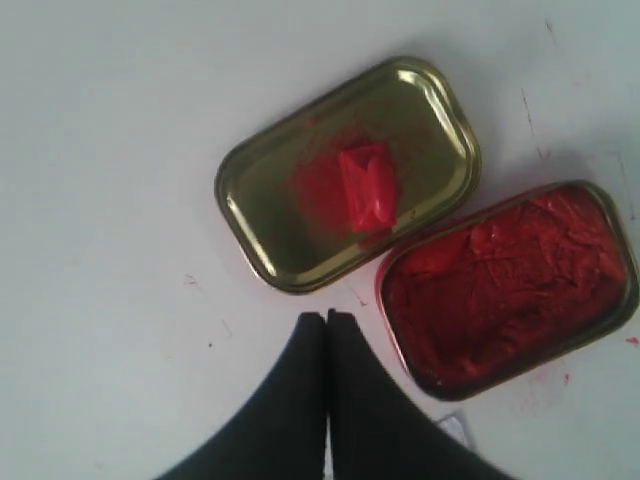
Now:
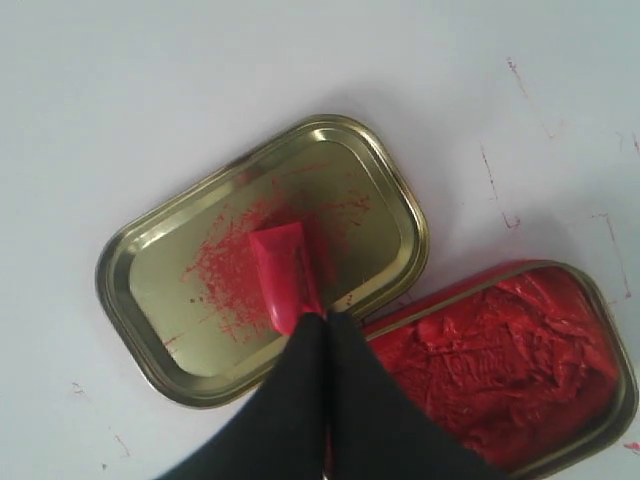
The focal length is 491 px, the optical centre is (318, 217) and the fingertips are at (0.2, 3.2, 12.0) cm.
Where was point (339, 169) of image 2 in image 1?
[408, 104]
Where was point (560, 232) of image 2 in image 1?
[582, 163]
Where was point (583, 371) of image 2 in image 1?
[597, 275]
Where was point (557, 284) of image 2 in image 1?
[579, 201]
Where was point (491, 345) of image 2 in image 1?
[524, 254]
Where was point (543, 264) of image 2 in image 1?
[570, 182]
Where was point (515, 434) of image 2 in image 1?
[543, 323]
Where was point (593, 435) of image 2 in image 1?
[603, 325]
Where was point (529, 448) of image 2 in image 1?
[553, 333]
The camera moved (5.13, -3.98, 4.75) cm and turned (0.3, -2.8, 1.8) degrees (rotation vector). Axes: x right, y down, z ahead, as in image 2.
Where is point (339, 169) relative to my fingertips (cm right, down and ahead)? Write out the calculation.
Same point in image 1: (408, 104)
Lens distortion: small
With the camera's turn undone = (408, 104) rotated by (-0.3, 2.8, -1.8) degrees = (429, 102)
Disparity in x = 429 - 339 = 90 px
Pixels from centre = 429 - 318 = 111 px
Depth = (focal length * move right - pixels from centre * move ahead) / disparity = (491 * 5.13 - 111 * 4.75) / 90 = (2518.83 - 527.25) / 90 = 1991.58 / 90 = 22.1 cm
Right of the camera = (x - centre x) * depth / focal length = (339 - 318) * 22.1 / 491 = 0.9 cm
Down from the camera = (y - centre y) * depth / focal length = (169 - 217) * 22.1 / 491 = -2.2 cm
From the fingertips = (right, down, depth) - fingertips = (0.9, -2.2, 22.1) - (0.2, 3.2, 12.0) = (0.7, -5.4, 10.1) cm
If I closed now, would that point be between the fingertips? no
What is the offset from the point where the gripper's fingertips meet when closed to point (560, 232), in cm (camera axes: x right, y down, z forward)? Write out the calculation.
Same point in image 1: (582, 163)
Lens distortion: small
With the camera's turn undone = (582, 163) rotated by (-0.3, 2.8, -1.8) degrees = (612, 155)
Disparity in y = 155 - 232 = -77 px
Pixels from centre = 155 - 217 = -62 px
Depth = (focal length * move down - pixels from centre * move ahead) / disparity = (491 * (-3.98) - (-62) * 4.75) / (-77) = (-1954.18 - (-294.5)) / (-77) = -1659.68 / (-77) = 21.6 cm
Right of the camera ~ 10.5 cm
Down from the camera ~ 0.6 cm
From the fingertips = (right, down, depth) - fingertips = (10.5, 0.6, 21.6) - (0.2, 3.2, 12.0) = (10.3, -2.6, 9.6) cm
If I closed now, would that point be between the fingertips? no
